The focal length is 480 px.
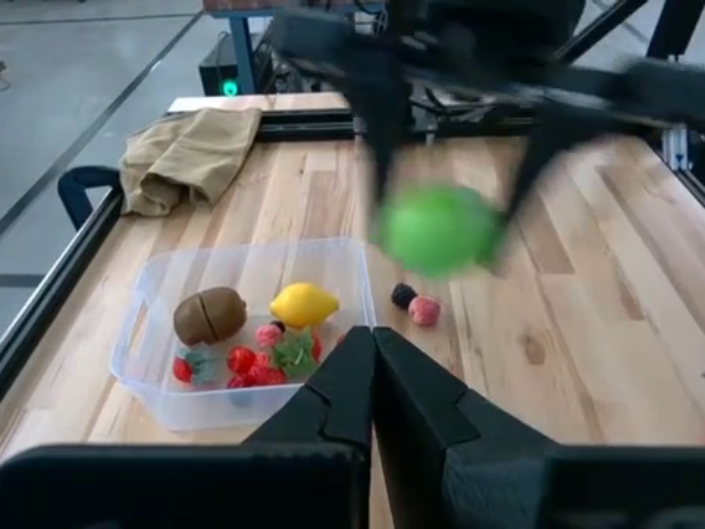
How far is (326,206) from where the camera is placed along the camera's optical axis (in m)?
0.63

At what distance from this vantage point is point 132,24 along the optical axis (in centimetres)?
423.4

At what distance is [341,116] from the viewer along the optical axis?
0.80 metres

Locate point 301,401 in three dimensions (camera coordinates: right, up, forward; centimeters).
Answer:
(-0.7, -2.0, 6.8)

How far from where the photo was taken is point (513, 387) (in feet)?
1.30

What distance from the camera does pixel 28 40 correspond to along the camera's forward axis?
401.7cm

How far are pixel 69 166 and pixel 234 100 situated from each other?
6.572ft

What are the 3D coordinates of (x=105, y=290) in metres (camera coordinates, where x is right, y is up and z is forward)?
(-0.274, -0.029, 0.514)

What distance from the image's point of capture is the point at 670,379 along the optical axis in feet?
1.30

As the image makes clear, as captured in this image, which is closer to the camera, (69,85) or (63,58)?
(69,85)

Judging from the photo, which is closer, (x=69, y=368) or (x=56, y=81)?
(x=69, y=368)

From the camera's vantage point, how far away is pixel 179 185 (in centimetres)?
63.4

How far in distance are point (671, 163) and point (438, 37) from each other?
645 millimetres

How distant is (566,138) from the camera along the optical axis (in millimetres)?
216

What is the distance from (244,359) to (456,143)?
51.0 cm

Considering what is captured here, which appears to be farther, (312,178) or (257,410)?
(312,178)

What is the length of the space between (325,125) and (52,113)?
2.90 m

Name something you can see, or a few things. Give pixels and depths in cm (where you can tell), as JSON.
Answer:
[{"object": "lemon", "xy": [301, 306], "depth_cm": 42.6}, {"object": "brown kiwi", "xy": [210, 312], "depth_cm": 42.3}, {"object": "clear tupperware", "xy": [243, 331]}, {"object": "pink berry", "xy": [422, 310], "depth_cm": 45.9}]
